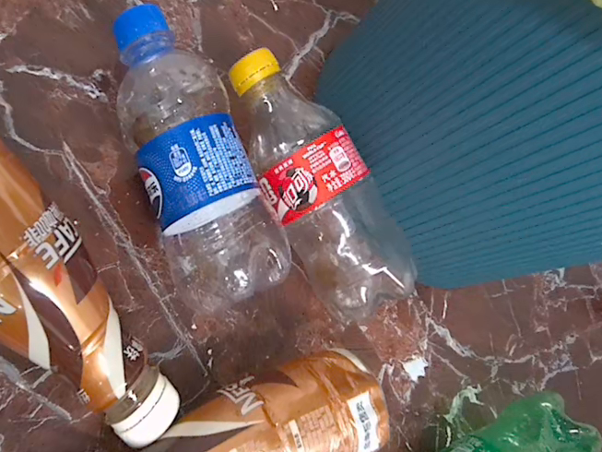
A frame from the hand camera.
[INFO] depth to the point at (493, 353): 47.6 cm
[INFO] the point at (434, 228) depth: 38.7 cm
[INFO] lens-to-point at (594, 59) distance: 27.3 cm
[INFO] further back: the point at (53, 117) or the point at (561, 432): the point at (561, 432)
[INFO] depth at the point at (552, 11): 27.9 cm
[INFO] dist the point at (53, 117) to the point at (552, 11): 25.0 cm
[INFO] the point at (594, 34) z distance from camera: 26.8 cm
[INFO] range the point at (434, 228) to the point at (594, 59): 13.9 cm
